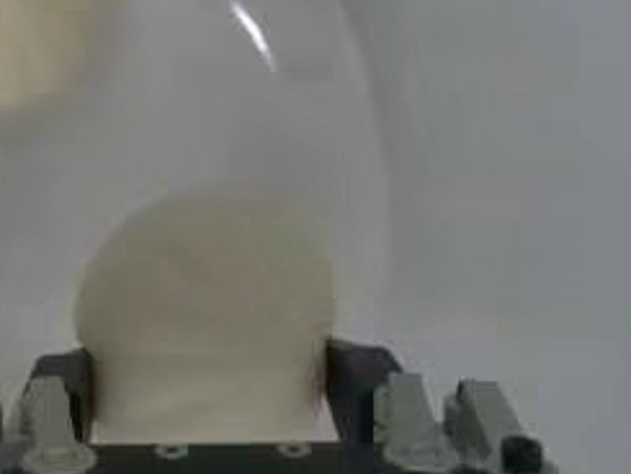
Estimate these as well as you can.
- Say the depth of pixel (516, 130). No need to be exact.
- approx. 14 inches
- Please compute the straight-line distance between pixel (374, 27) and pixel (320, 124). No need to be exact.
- approx. 2 inches
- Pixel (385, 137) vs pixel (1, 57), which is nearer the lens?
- pixel (1, 57)
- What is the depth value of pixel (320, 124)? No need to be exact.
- approx. 11 inches
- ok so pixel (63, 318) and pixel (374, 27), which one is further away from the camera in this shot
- pixel (374, 27)
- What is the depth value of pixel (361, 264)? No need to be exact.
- approx. 12 inches
